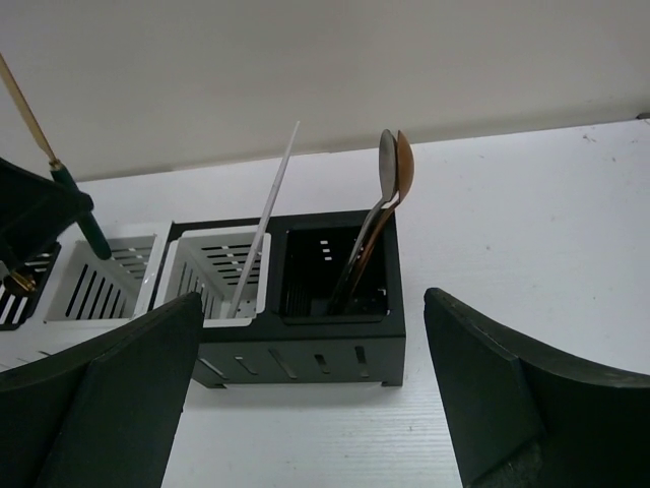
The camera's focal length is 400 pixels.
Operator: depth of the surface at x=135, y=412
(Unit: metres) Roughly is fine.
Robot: The surface at x=135, y=412 sits about 0.10 m away.
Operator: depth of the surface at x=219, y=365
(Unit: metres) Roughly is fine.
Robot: The surface at x=219, y=365 sits about 0.32 m away.
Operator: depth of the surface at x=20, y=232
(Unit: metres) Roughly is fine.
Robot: The surface at x=20, y=232 sits about 0.24 m away.
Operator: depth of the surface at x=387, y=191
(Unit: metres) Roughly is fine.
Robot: The surface at x=387, y=191 sits about 0.29 m away.
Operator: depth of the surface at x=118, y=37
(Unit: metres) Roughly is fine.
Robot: The surface at x=118, y=37 sits about 0.41 m away.
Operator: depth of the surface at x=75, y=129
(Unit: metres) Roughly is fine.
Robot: The surface at x=75, y=129 sits about 0.51 m away.
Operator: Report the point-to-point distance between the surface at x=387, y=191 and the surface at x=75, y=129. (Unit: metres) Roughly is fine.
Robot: 0.44 m or so.
